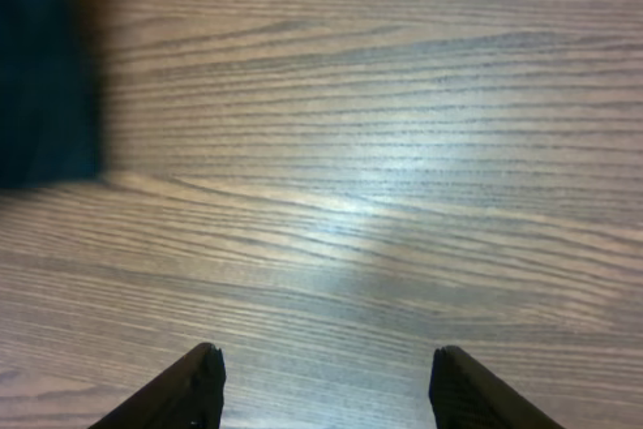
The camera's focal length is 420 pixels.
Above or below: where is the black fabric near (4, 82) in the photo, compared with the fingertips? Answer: above
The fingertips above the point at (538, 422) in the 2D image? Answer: yes
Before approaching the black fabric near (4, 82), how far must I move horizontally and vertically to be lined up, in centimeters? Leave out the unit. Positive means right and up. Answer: (-25.8, 2.6)
